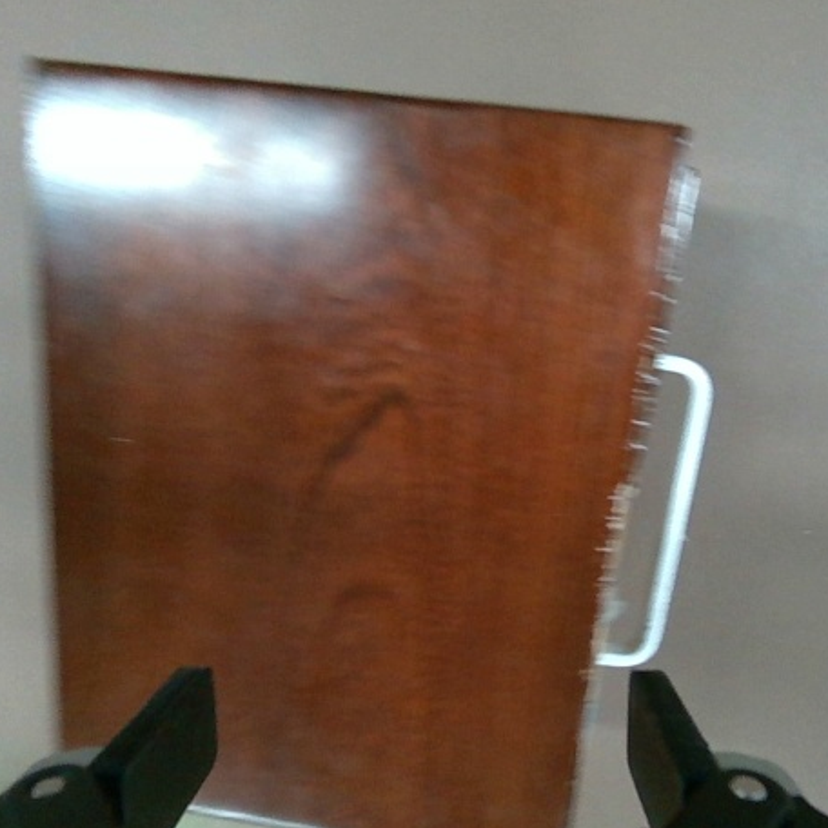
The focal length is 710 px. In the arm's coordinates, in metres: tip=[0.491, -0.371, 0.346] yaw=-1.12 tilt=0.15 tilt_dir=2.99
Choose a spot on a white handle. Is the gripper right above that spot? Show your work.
White handle: pixel (699, 405)
Where the gripper would land: (469, 515)
Offset right in the image ≈ 0.143 m
Offset up in the image ≈ 0.012 m
Image right, in the arm's axes = (cos(yaw), sin(yaw)) = (cos(-1.12), sin(-1.12)) = (0.436, -0.900)
Image up, in the arm's axes = (-sin(yaw), cos(yaw)) = (0.900, 0.436)
Move = offset right × image right + offset up × image up = 0.143 × (0.436, -0.900) + 0.012 × (0.900, 0.436) = (0.073, -0.123) m
New position = tip + move = (0.491, -0.371) + (0.073, -0.123) = (0.564, -0.494) m
Distance to move = √(0.073² + (-0.123)²) = 0.143 m
Lined up (within 0.02 m)? 0.143 ≥ 0.02, so no
